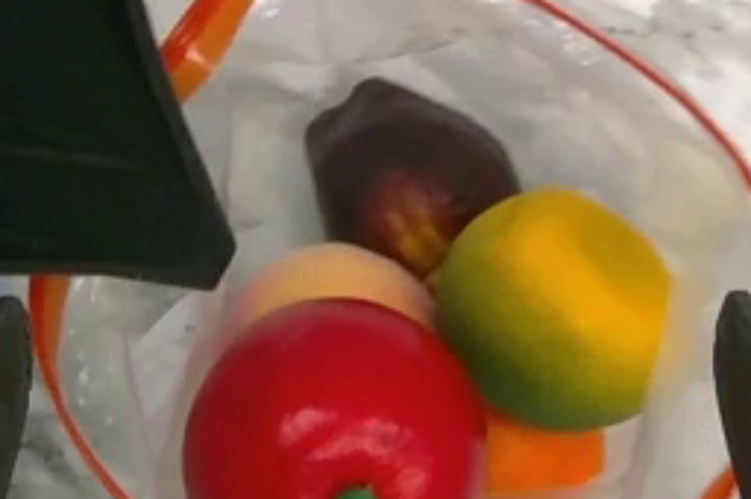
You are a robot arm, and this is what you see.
The yellow-green fruit near (552, 286) less wide than 5 centimeters? True or false? False
